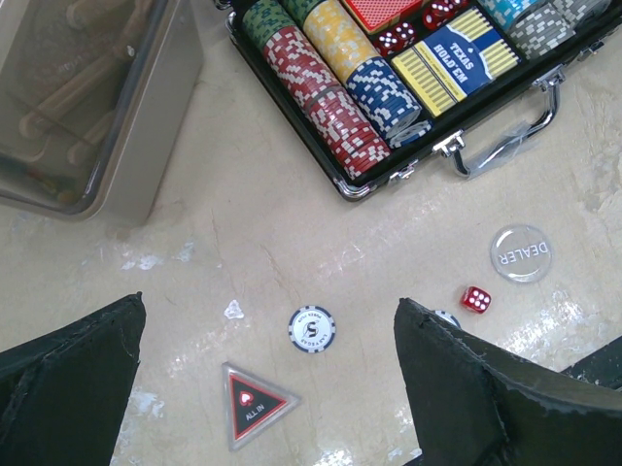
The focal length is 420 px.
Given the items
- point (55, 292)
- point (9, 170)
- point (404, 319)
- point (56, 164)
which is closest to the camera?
point (404, 319)

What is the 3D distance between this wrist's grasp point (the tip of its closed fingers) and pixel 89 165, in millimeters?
190

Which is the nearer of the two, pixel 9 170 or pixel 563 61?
pixel 9 170

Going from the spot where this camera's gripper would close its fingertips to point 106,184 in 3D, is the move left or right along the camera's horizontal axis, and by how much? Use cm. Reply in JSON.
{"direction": "left", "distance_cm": 12.1}

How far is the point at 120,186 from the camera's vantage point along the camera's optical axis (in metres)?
0.295

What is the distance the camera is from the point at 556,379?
81 mm

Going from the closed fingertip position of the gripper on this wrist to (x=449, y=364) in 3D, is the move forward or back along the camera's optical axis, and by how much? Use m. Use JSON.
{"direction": "back", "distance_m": 0.049}

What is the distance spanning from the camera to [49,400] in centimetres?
8.4

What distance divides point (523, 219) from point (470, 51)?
15.4 centimetres

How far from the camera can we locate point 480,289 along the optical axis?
1.157 feet

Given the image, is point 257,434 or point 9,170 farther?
point 257,434

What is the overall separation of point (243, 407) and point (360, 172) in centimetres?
21.9

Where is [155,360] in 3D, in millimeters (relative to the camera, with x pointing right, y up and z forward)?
(-137, -112, 359)

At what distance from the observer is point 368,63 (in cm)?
34.9

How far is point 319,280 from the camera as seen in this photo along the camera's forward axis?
0.368 meters

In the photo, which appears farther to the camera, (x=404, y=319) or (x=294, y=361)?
(x=294, y=361)

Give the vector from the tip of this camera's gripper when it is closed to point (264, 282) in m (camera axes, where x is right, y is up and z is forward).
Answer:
(-0.026, -0.019, 0.221)

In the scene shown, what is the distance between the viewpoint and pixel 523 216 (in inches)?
14.69

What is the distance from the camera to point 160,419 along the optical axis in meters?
0.350

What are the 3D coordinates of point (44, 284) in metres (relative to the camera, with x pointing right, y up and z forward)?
(-0.246, -0.048, 0.371)

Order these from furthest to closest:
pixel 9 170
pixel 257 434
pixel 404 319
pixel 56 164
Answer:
pixel 257 434, pixel 56 164, pixel 9 170, pixel 404 319

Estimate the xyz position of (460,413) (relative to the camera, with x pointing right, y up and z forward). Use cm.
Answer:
(3.3, -4.0, 9.2)

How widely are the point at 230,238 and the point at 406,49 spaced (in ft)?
0.750

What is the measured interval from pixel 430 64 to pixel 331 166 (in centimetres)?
12.7

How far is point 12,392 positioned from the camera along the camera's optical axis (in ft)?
0.238

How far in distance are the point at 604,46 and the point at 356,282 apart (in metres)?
0.320

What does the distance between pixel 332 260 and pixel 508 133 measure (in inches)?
7.76
